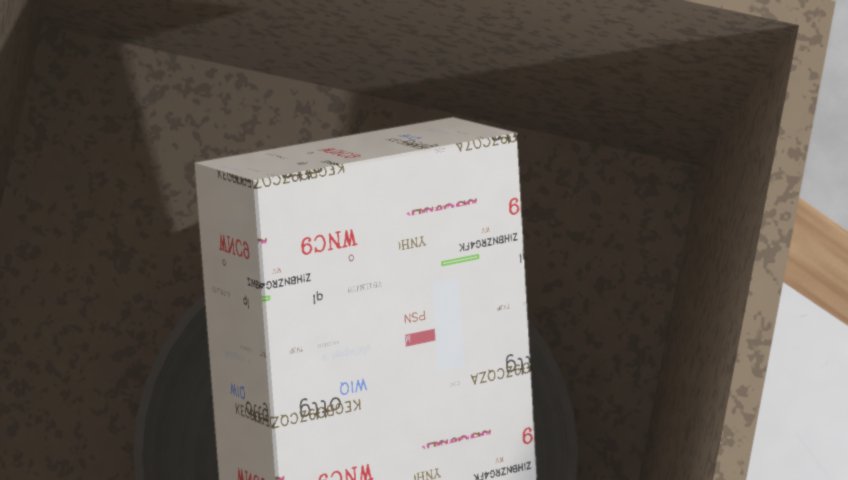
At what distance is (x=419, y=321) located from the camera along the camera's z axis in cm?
111.7

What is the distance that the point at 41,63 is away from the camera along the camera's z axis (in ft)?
4.394

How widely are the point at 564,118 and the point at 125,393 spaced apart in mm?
182

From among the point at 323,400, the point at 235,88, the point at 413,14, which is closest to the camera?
the point at 323,400

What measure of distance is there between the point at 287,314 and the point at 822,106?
3.817ft

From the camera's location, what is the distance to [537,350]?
4.236 ft

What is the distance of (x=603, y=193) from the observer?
134.5cm

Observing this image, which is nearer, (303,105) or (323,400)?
(323,400)

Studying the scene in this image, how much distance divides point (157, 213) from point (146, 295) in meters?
0.030

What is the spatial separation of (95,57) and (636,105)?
0.201 meters

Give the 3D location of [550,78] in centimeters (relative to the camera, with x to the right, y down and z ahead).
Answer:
(4.3, -5.4, 126.6)

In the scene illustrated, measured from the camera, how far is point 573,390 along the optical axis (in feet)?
4.368

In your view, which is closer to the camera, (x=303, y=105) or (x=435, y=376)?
(x=435, y=376)

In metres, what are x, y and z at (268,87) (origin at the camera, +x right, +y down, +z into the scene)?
(-0.056, -0.055, 1.343)

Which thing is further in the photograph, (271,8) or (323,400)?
(271,8)

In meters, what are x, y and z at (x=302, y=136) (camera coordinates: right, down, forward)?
(-0.043, -0.037, 1.341)

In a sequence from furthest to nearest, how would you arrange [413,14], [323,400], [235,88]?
[235,88] → [413,14] → [323,400]

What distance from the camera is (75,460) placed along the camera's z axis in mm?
1315

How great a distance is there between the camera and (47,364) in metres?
1.320

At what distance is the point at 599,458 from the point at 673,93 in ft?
0.488

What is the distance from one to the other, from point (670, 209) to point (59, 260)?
0.717 ft

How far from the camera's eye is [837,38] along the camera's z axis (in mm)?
2227

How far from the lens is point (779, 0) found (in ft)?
3.730
